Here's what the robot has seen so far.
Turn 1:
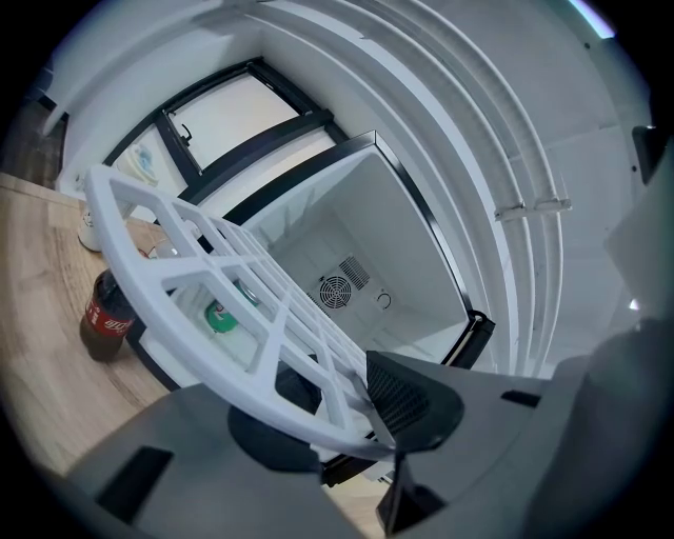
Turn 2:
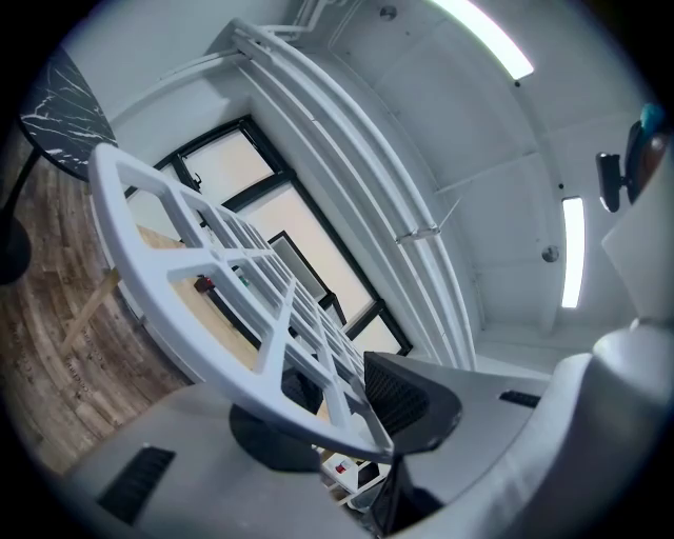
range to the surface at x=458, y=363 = 67.2 inches.
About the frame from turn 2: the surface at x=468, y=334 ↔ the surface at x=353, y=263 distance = 55.6 inches.
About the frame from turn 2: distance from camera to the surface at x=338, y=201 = 50.3 inches.
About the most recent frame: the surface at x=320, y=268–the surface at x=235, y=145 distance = 60.5 inches.
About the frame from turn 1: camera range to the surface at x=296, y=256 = 14.3 inches.
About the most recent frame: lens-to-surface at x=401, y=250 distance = 54.1 inches.
